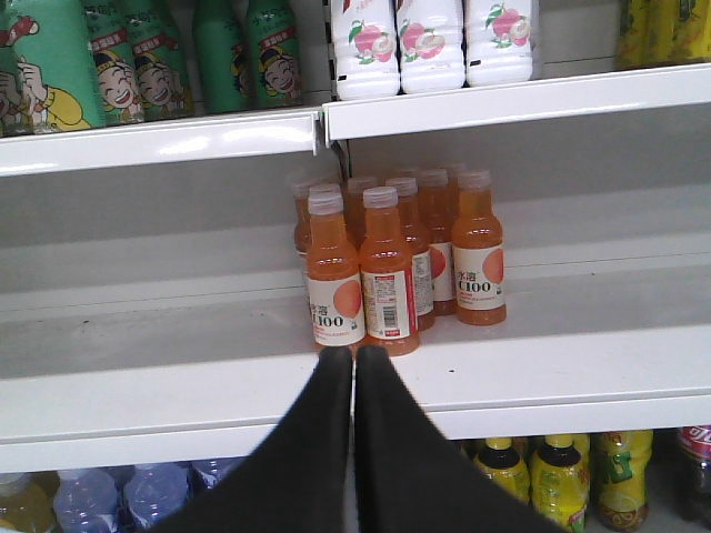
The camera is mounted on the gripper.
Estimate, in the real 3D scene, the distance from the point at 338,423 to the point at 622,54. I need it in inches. ~31.4 in
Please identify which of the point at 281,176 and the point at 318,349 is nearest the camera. The point at 318,349
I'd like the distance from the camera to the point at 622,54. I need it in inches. ~28.9 in
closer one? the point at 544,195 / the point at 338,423 The point at 338,423
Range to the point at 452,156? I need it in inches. ~32.2 in
